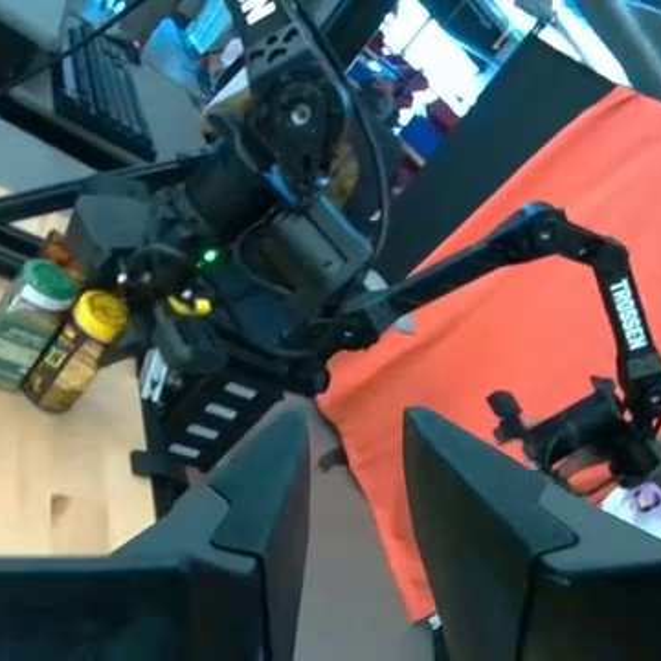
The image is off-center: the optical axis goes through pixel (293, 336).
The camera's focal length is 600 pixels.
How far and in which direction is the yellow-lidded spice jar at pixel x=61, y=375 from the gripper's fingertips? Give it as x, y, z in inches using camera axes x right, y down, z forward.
-8.0, 0.5, 15.1

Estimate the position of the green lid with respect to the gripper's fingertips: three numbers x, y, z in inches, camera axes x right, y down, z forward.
-8.0, -2.6, 13.9

